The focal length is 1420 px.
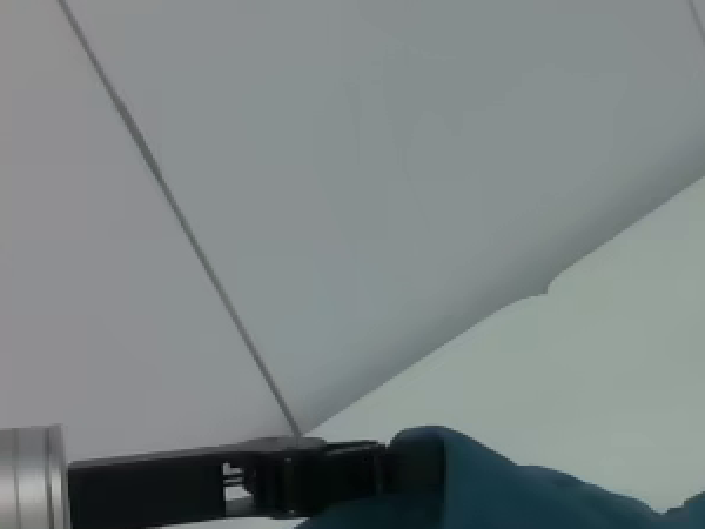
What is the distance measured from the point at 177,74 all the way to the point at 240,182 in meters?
0.073

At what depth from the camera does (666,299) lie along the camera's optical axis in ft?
2.600

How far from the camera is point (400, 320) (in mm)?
915

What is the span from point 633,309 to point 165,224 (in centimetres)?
27.8

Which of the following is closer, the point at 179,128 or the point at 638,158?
the point at 179,128

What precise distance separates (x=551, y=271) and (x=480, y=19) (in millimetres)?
173

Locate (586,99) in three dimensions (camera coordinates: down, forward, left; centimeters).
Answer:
(-11.1, 95.2, -15.7)

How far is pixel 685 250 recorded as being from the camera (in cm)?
85.0

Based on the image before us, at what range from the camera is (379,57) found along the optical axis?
0.891m

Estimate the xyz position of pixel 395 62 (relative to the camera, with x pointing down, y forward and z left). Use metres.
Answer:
(-0.127, 0.896, -0.027)

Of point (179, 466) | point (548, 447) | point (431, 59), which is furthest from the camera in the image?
point (431, 59)

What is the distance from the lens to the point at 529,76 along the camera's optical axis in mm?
933

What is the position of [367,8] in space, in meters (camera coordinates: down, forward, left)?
(-0.158, 0.885, -0.010)

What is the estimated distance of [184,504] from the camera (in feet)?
1.776

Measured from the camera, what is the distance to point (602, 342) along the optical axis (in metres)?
0.780

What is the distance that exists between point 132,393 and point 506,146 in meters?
0.287

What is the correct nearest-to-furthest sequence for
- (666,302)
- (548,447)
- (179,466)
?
1. (179,466)
2. (548,447)
3. (666,302)

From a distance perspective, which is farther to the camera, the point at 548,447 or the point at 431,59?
the point at 431,59

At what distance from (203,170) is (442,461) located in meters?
0.361

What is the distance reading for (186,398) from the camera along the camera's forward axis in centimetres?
86.6

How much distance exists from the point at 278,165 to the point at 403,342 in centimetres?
14.1

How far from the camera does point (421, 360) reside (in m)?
0.899

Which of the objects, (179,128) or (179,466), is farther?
(179,128)
